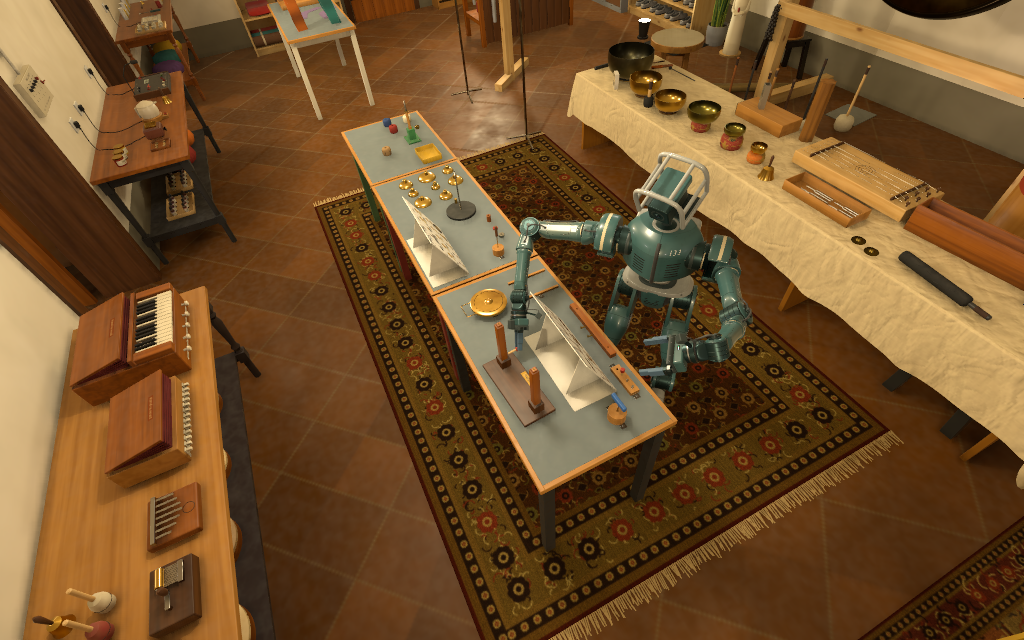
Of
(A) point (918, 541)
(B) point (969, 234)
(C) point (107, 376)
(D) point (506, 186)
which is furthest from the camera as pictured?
(D) point (506, 186)

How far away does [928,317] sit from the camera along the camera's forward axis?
7.440 feet

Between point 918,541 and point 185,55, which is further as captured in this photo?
point 185,55

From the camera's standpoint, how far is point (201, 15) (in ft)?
21.649

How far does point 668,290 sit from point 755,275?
1552mm

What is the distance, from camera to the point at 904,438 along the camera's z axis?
8.239ft

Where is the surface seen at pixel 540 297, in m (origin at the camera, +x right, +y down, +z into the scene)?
(0.133, -0.105, 2.293)

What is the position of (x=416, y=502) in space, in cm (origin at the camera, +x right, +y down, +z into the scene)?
(-47.8, 91.4, 246.6)

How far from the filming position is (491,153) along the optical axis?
182.66 inches

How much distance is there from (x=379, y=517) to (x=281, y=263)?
225.2cm

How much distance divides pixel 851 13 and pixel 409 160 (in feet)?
15.020

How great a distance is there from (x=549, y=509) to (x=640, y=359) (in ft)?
4.318

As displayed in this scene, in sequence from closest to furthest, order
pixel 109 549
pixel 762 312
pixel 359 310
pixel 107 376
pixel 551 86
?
pixel 109 549 → pixel 107 376 → pixel 762 312 → pixel 359 310 → pixel 551 86

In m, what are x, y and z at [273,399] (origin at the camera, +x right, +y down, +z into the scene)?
(-1.426, 0.475, 2.944)

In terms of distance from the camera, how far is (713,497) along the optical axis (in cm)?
237.6

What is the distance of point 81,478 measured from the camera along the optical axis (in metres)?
1.883

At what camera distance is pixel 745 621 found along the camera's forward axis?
6.681 feet

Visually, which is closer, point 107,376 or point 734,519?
point 107,376

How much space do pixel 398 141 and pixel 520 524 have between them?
256.1 centimetres

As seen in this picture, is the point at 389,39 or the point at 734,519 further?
the point at 389,39

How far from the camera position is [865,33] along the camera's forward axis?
12.156 ft

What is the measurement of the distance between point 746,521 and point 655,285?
1191mm

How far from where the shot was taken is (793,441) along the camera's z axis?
253.7cm
